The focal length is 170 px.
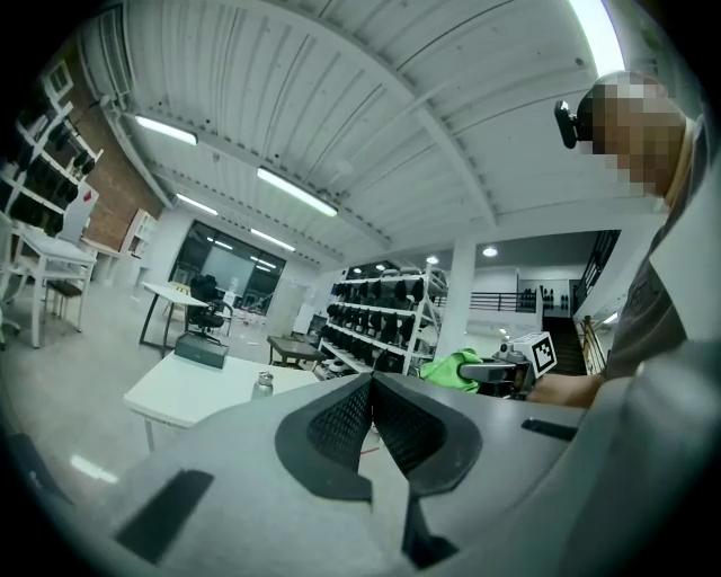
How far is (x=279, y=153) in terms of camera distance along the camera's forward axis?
179.3 centimetres

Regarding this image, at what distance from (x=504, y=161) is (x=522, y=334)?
6.66 m

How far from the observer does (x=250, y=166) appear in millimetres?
1794

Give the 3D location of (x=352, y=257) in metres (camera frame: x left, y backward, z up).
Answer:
(0.393, -4.411, 0.827)

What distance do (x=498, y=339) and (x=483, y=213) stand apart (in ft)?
19.79

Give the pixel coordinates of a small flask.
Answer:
[263, 385]

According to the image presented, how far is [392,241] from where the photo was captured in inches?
128.46

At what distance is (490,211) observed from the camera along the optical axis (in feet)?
5.22

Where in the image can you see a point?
[371, 381]

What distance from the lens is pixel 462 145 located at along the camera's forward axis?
1172mm

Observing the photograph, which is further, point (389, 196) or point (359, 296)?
point (359, 296)

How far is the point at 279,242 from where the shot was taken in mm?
4190

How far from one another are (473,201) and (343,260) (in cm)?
362.5

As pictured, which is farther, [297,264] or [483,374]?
[297,264]

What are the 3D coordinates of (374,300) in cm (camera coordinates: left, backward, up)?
(-11.6, -259.1, -17.7)

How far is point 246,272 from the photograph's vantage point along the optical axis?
479.7cm

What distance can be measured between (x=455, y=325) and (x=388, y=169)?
6.584ft

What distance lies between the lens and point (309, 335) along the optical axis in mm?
5353

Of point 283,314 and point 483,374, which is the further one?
point 283,314
